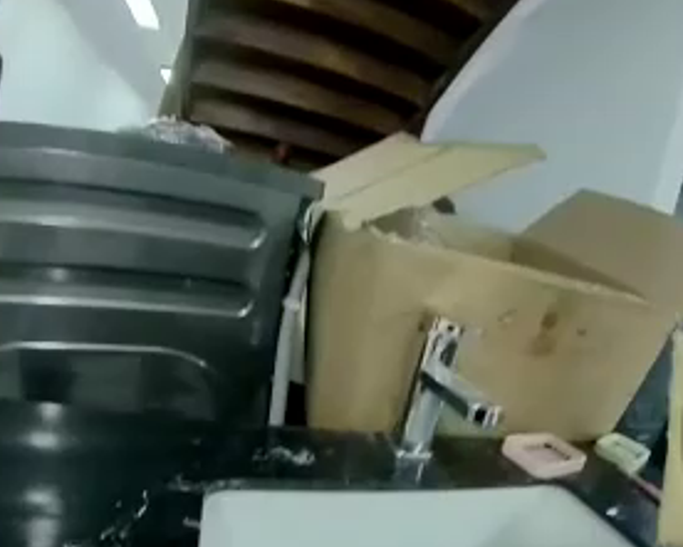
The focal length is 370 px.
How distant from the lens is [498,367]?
439 mm

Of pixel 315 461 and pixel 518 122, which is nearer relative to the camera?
pixel 315 461

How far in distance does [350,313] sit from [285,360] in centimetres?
17.4

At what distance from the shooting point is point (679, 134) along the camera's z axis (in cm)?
71.4

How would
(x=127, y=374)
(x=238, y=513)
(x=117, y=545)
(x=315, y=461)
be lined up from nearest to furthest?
(x=117, y=545) → (x=238, y=513) → (x=315, y=461) → (x=127, y=374)

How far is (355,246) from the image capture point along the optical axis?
1.455 ft

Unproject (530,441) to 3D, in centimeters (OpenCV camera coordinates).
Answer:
(26.4, 22.9, 44.1)

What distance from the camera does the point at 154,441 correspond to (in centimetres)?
33.0

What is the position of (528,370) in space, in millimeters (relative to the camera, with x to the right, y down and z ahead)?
(247, 120, 444)

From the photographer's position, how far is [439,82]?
6.134 feet

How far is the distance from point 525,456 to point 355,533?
25.0 centimetres

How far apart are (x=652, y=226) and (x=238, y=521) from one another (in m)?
0.92

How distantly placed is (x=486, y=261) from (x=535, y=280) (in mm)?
71

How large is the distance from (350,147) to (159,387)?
2.00 meters

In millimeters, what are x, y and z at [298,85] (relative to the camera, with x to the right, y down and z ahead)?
(-242, -966, 1999)

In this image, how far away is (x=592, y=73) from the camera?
3.373 ft

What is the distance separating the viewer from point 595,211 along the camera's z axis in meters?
0.83

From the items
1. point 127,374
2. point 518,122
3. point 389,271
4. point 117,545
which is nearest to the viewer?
point 117,545

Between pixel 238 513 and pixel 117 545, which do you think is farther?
pixel 238 513

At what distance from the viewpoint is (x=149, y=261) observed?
18.70 inches

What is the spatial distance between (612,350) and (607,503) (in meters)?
0.23

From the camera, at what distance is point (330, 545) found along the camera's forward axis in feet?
1.04

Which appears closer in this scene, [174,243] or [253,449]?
[253,449]
